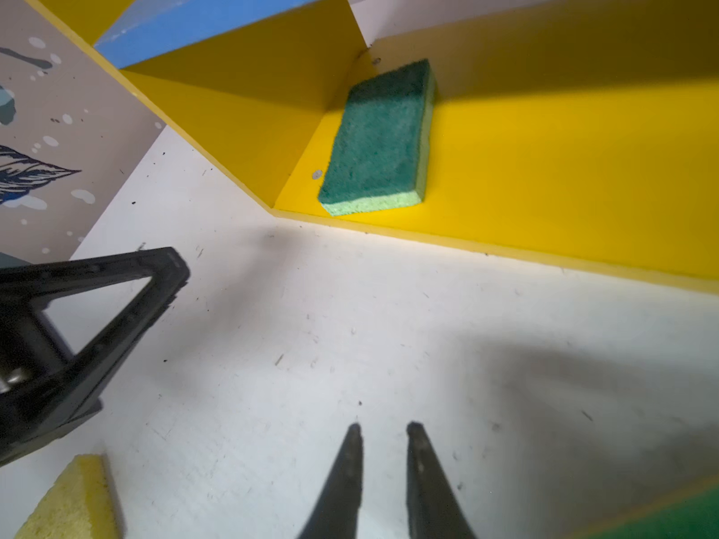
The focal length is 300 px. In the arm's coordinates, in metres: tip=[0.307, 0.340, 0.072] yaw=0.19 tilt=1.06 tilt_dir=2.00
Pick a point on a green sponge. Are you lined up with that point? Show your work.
Green sponge: pixel (379, 160)
Going straight down, the gripper lands at: (434, 448)
Offset right in the image: about -0.016 m
Offset up in the image: about 0.153 m
Image right, in the arm's axes = (cos(yaw), sin(yaw)) = (cos(0.19), sin(0.19)) = (0.982, 0.189)
Image up, in the arm's axes = (-sin(yaw), cos(yaw)) = (-0.189, 0.982)
Move = offset right * image right + offset up * image up = -0.016 * (0.982, 0.189) + 0.153 * (-0.189, 0.982) = (-0.045, 0.147) m
New position = tip + move = (0.307, 0.340) + (-0.045, 0.147) = (0.262, 0.487) m
Distance to move = sqrt((-0.045)^2 + 0.147^2) = 0.154 m
Lined up (within 0.02 m)? 0.154 >= 0.02, so no
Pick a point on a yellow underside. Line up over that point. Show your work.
Yellow underside: pixel (625, 122)
Going straight down, the gripper lands at: (434, 448)
Offset right in the image: about 0.120 m
Offset up in the image: about 0.140 m
Image right, in the arm's axes = (cos(yaw), sin(yaw)) = (cos(0.19), sin(0.19)) = (0.982, 0.189)
Image up, in the arm's axes = (-sin(yaw), cos(yaw)) = (-0.189, 0.982)
Move = offset right * image right + offset up * image up = 0.120 * (0.982, 0.189) + 0.140 * (-0.189, 0.982) = (0.091, 0.160) m
New position = tip + move = (0.307, 0.340) + (0.091, 0.160) = (0.398, 0.500) m
Distance to move = sqrt(0.091^2 + 0.160^2) = 0.184 m
Lined up before the move (within 0.02 m)? 0.184 >= 0.02, so no
